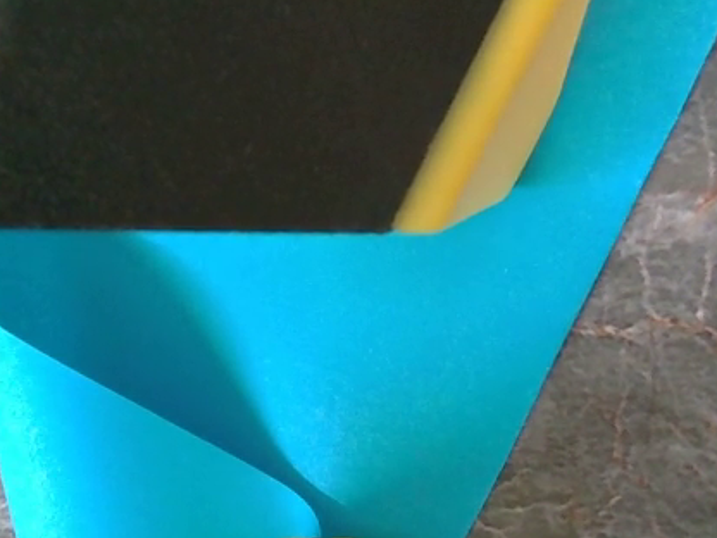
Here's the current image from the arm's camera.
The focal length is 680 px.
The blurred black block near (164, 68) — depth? The depth is 4.3 centimeters.
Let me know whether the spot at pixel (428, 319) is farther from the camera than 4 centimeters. Yep.
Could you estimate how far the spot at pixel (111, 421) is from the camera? It's about 10.5 centimeters away.
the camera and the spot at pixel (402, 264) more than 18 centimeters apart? Nope.
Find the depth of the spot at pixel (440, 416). Roughly 9.0 centimeters.
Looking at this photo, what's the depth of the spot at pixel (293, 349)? Depth: 9.7 centimeters.
